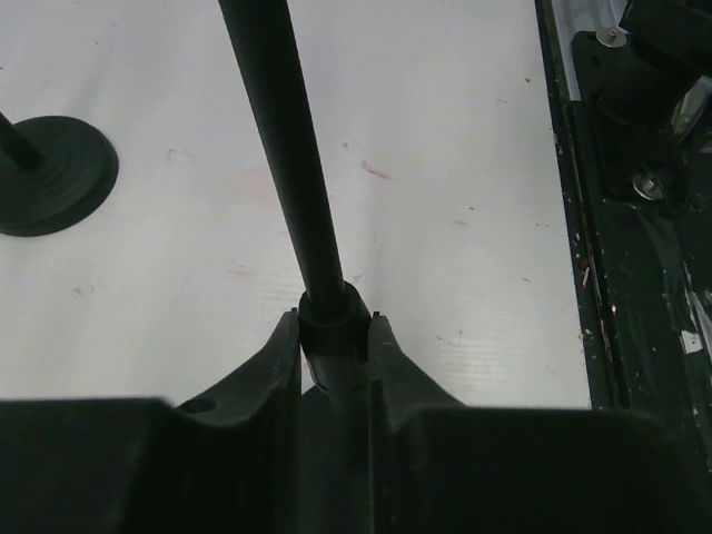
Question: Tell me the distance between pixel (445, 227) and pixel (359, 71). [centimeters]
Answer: 18.4 cm

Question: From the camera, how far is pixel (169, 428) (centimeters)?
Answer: 3.7 cm

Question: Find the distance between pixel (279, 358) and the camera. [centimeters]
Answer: 10.3 cm

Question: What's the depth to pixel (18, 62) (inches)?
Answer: 15.9 in

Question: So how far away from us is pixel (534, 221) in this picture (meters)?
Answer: 0.345 m

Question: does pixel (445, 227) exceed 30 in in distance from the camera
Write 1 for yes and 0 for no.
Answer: 0

